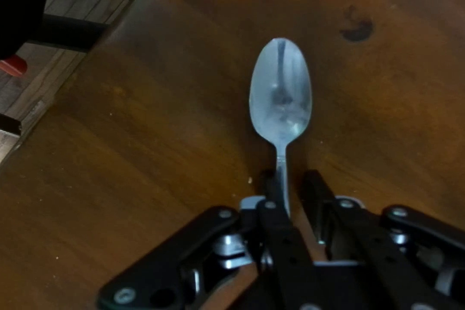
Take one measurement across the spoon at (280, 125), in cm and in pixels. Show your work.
Physical size ≈ 2.9 cm
Opposite edges: (252, 125), (307, 125)
Apparent size = 307 - 252 = 55 px
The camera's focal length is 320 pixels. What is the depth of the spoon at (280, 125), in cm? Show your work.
Depth = focal length · physical size / apparent size = 320 · 2.9 / 55 = 16.9 cm
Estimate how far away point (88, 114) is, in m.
0.178
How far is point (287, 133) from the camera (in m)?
0.166
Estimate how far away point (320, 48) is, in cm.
18.2
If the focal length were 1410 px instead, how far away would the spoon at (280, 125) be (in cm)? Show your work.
Depth = focal length · physical size / apparent size = 1410 · 2.9 / 55 = 74.3 cm
